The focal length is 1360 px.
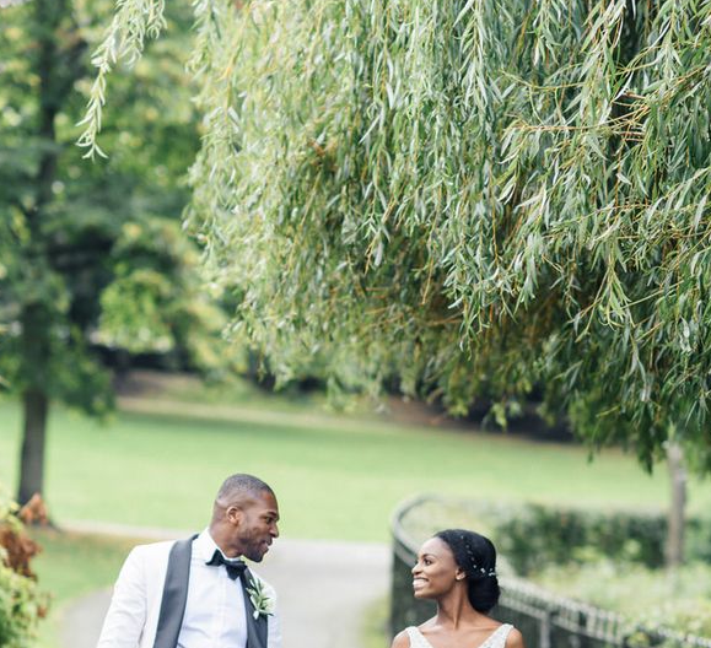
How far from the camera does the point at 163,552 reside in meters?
5.04

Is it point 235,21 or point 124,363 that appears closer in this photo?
point 235,21

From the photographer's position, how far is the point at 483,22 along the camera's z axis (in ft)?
18.9

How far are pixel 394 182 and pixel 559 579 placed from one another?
47.7 ft

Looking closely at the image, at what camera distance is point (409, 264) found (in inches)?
283

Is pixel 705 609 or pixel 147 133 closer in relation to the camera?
pixel 705 609

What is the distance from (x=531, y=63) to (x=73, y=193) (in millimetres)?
16037

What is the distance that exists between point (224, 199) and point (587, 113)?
2.71m

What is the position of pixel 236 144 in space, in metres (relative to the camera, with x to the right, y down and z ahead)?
(-0.68, -1.02, 7.75)

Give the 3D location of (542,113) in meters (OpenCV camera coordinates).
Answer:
(0.83, -0.94, 6.04)

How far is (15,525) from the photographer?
9173 millimetres

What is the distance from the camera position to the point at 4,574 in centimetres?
899

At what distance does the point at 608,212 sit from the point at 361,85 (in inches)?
64.2

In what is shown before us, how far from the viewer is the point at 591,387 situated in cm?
780

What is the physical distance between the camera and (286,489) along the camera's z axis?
35.3 meters

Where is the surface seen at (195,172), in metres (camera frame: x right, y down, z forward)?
(-0.91, -0.87, 7.80)

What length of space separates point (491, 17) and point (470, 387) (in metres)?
3.22

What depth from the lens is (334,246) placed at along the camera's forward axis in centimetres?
714

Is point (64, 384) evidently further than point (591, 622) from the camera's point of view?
Yes

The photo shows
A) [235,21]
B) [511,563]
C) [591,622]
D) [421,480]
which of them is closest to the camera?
[235,21]

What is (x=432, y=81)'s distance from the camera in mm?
5910

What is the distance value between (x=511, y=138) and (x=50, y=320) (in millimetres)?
16967

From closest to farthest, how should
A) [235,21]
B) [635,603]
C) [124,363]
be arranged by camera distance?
[235,21] < [635,603] < [124,363]
